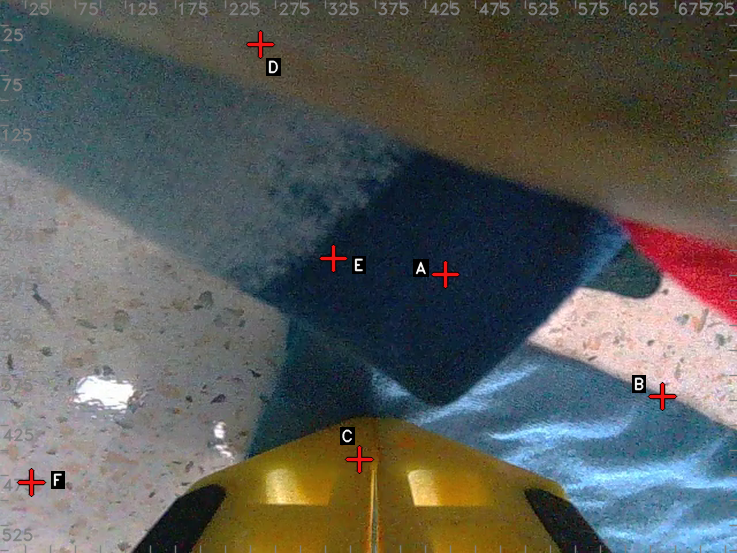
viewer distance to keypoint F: 86 mm
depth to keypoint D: 71 mm
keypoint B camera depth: 112 mm
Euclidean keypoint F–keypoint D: 92 mm
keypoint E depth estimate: 84 mm
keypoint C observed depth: 71 mm
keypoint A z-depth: 87 mm
